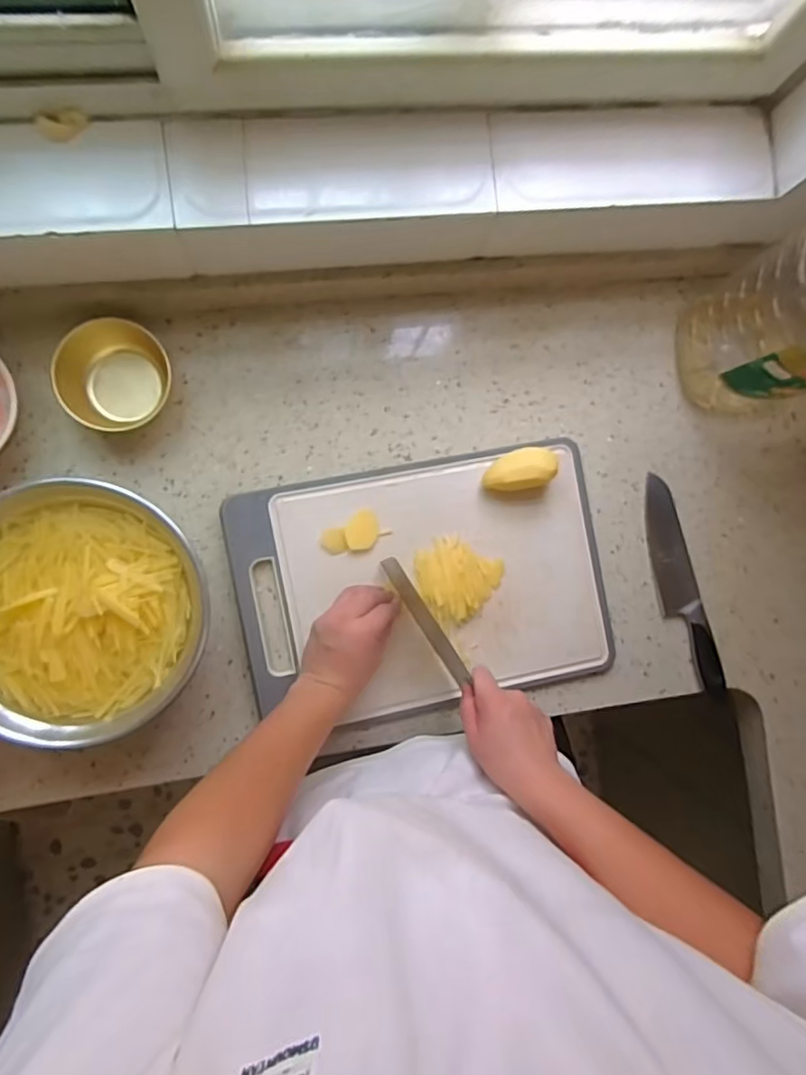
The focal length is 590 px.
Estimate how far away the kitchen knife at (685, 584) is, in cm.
72.7
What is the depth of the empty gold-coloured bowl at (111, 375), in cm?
63.2
